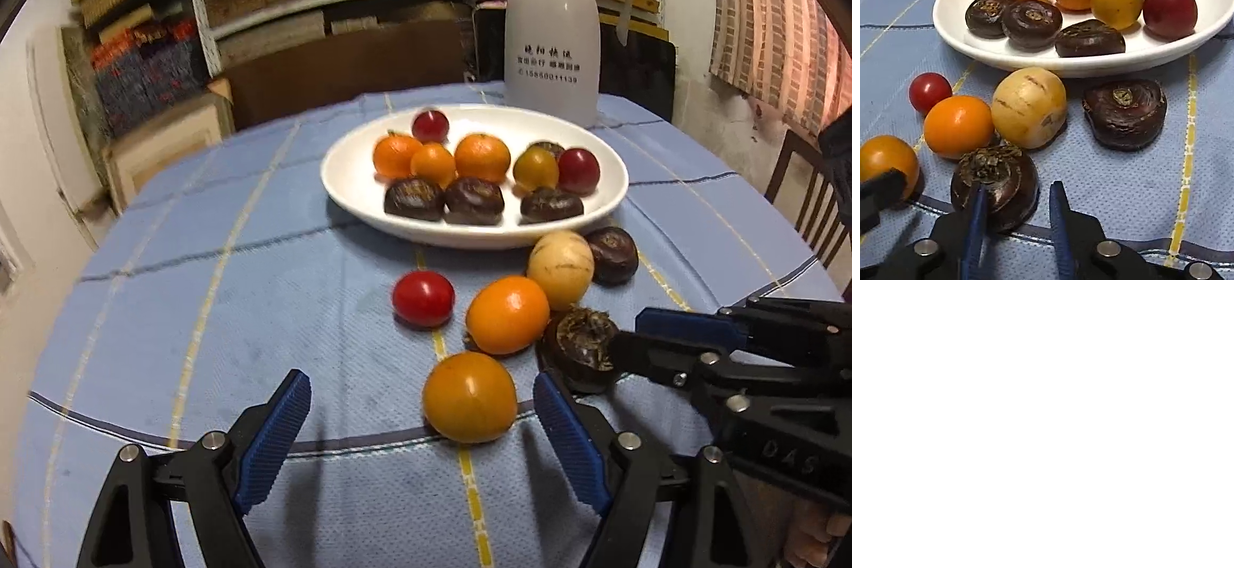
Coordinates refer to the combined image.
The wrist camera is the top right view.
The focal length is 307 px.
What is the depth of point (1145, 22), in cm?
19.3
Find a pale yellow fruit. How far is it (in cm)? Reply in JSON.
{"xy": [1029, 106], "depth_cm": 14.1}
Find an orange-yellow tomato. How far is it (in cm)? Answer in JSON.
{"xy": [887, 160], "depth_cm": 14.6}
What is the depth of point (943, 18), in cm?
23.2
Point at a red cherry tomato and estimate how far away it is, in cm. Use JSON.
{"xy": [930, 91], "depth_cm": 18.8}
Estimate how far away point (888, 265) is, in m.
0.069
